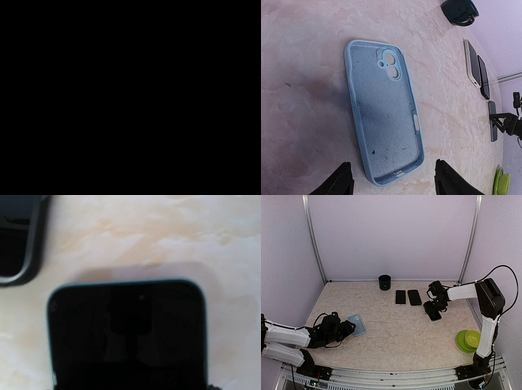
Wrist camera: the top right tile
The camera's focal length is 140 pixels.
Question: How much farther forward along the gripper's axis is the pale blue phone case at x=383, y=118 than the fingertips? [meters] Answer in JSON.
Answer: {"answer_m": 0.06}

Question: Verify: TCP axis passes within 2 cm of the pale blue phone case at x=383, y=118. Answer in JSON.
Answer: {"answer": true}

